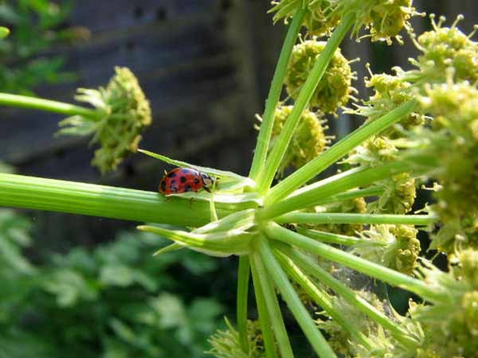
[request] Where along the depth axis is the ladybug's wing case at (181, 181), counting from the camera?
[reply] around 14.5 cm
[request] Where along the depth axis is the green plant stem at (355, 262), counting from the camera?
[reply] around 13.3 cm
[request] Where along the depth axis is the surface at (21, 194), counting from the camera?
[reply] around 13.6 cm
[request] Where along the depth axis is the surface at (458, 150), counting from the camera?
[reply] around 12.0 cm
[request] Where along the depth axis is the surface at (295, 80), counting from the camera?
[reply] around 16.4 cm
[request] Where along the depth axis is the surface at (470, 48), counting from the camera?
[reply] around 13.8 cm
